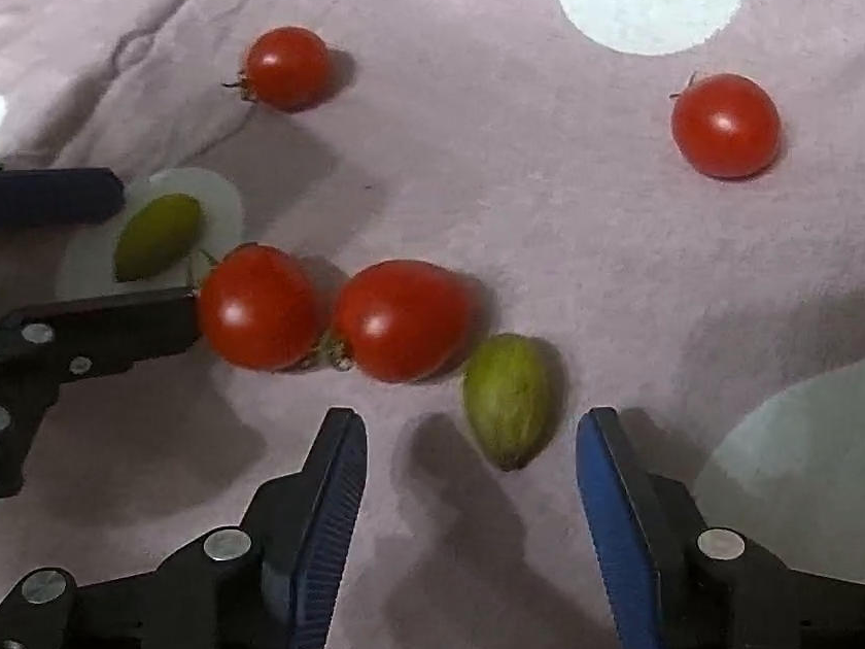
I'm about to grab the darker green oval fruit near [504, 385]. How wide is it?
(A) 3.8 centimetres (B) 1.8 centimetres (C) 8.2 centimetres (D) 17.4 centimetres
(B) 1.8 centimetres
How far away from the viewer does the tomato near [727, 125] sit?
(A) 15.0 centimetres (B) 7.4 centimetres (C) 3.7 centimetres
(A) 15.0 centimetres
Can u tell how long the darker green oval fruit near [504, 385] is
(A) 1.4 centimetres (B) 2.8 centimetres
(B) 2.8 centimetres
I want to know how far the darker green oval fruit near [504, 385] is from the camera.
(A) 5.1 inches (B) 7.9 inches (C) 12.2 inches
(A) 5.1 inches
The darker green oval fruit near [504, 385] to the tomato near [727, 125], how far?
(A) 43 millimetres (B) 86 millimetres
(B) 86 millimetres
